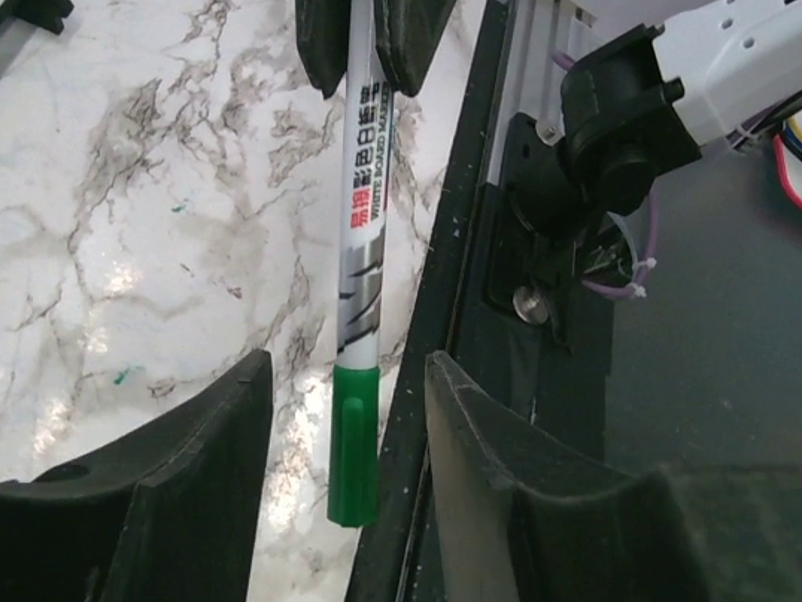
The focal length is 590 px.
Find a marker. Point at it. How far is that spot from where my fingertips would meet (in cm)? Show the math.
Where the fingertips would meet: pixel (348, 366), depth ≈ 14.9 cm
Marker: pixel (367, 122), depth ≈ 11.9 cm
Forward = object depth - fingertip depth = 11.9 - 14.9 = -3.0 cm
Right of the fingertips ≈ 0.5 cm
Down from the fingertips ≈ -5.4 cm
Straight-line distance = sqrt(forward^2 + right^2 + down^2) = sqrt((-3.0)^2 + 0.5^2 + (-5.4)^2) = 6.2 cm
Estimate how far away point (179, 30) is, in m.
0.40
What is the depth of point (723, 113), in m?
0.32
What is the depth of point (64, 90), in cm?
34.3
